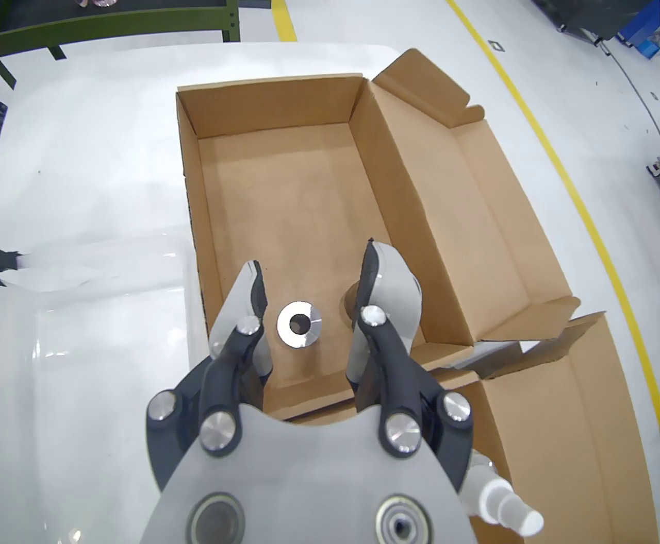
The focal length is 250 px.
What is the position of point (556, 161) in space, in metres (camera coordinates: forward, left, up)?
(1.372, -1.422, 0.609)

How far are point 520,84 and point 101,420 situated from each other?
2.49 meters

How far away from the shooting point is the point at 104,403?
21.6 cm

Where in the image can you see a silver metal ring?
[299, 324]

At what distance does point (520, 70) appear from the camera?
5.335 feet

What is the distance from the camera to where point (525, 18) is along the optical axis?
6.553ft

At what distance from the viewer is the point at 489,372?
20.1cm

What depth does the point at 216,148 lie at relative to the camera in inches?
11.87

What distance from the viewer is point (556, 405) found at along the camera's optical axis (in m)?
0.24

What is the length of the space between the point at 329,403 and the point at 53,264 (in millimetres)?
309

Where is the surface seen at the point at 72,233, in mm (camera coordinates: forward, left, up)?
(255, 271, 32)

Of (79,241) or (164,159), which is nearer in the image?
(79,241)

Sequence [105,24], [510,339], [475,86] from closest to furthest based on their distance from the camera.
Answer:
1. [510,339]
2. [105,24]
3. [475,86]

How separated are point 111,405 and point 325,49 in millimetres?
549

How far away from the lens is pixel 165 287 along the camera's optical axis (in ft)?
0.82

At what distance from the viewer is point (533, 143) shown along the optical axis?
137.3 centimetres

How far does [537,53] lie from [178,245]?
2995 millimetres

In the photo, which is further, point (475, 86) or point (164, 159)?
point (475, 86)
